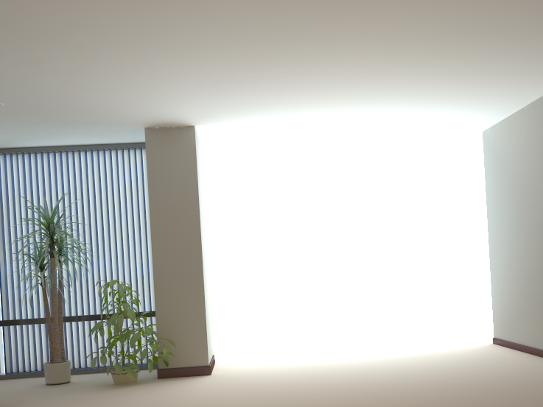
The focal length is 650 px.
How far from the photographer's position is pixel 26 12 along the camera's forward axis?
4.59 metres

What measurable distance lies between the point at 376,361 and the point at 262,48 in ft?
14.4

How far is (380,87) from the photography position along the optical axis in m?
6.82

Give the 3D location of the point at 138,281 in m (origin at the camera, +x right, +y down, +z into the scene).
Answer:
(-1.79, 1.06, 8.81)

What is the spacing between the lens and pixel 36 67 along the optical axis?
569 centimetres

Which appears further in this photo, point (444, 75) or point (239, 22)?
point (444, 75)

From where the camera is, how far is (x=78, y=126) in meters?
7.85

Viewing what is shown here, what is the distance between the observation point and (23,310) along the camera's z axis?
8703 millimetres

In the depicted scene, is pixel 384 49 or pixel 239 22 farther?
pixel 384 49

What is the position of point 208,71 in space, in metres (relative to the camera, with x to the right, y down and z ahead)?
(-0.56, -1.17, 6.03)

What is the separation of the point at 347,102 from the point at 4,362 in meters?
5.64

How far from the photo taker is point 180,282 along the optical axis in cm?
788

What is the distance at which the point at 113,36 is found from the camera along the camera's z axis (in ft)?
16.7

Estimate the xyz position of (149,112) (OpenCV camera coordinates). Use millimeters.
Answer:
(-1329, -989, 7342)

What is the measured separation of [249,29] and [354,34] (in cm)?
84

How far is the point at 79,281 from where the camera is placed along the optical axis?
8.74 m

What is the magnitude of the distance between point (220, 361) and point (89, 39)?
204 inches

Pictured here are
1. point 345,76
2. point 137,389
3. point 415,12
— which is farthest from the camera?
point 137,389

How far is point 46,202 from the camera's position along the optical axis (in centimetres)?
782

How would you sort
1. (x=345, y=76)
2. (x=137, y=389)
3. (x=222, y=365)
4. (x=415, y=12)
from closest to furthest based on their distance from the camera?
1. (x=415, y=12)
2. (x=345, y=76)
3. (x=137, y=389)
4. (x=222, y=365)

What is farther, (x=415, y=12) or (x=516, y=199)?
(x=516, y=199)

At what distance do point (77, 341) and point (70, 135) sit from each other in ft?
8.93

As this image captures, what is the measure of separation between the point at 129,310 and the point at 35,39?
3367 mm
